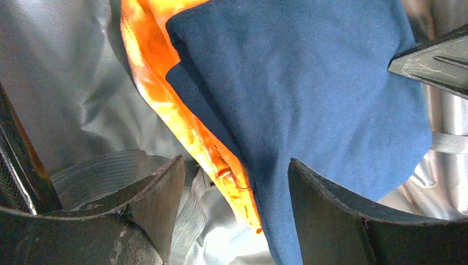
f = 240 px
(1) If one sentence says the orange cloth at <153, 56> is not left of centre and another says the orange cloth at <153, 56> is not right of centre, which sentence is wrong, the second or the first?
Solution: the first
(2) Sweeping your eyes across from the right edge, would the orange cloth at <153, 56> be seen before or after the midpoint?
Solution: after
